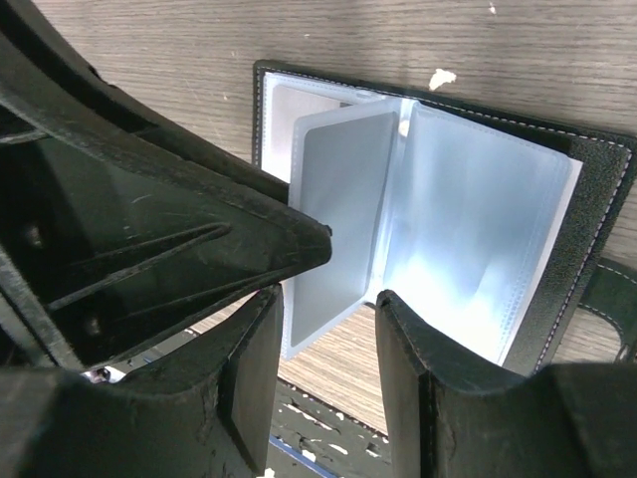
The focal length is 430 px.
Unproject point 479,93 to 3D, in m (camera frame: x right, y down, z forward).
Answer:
(0.057, -0.051, 0.149)

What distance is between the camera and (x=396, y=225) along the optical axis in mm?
175

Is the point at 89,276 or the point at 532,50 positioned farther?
the point at 532,50

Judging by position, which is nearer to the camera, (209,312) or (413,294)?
(209,312)

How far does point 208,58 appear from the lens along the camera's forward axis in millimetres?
221

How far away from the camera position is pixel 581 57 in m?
0.13

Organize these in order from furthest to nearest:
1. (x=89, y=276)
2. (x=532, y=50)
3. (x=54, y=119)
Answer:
(x=532, y=50) → (x=89, y=276) → (x=54, y=119)

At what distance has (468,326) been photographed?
0.500 ft

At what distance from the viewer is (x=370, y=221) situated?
0.570 ft

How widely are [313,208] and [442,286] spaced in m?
0.06

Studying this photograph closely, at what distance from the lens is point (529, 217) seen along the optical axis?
0.13 meters

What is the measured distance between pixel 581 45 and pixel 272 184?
105 millimetres

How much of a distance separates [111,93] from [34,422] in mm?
113

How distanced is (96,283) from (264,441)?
58 millimetres

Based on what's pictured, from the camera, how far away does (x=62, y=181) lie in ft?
0.33

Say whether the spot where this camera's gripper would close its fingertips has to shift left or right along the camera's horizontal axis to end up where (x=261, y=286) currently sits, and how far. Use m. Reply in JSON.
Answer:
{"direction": "left", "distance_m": 0.021}

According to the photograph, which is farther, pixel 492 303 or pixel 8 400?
pixel 492 303

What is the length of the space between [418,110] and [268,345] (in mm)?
100

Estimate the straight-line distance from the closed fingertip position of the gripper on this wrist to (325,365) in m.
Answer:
0.12

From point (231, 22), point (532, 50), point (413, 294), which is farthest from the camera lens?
point (231, 22)

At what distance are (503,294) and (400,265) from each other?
50mm

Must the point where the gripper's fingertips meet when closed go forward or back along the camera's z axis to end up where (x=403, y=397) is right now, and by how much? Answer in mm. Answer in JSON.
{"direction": "back", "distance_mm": 64}

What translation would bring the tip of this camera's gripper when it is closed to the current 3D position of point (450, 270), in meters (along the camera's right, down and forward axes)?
(0.045, -0.008, 0.007)

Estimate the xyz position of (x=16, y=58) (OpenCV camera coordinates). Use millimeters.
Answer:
(-62, -37, 90)

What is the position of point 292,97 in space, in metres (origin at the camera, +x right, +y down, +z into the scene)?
(-0.012, -0.064, 0.195)

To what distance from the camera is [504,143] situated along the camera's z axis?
135 mm

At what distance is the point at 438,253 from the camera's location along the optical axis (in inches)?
6.28
